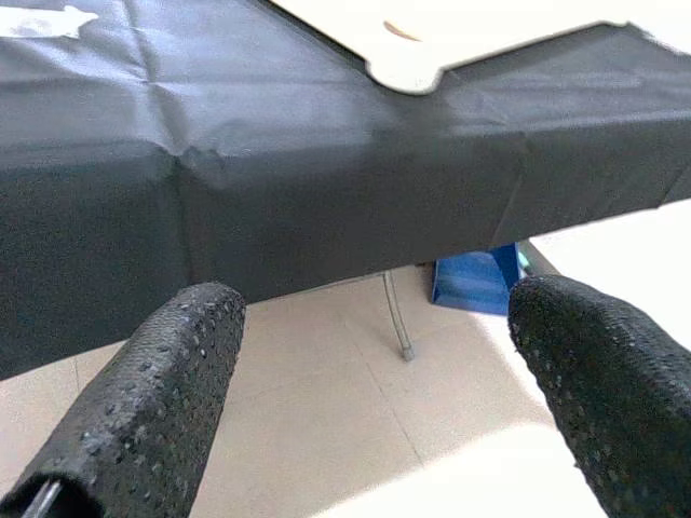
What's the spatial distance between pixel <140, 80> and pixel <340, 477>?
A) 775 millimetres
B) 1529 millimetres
A) 775 millimetres
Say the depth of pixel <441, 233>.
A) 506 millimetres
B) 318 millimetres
B) 318 millimetres
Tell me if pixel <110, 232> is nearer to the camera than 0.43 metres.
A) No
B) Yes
B) Yes
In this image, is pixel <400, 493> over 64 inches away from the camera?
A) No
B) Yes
A) No
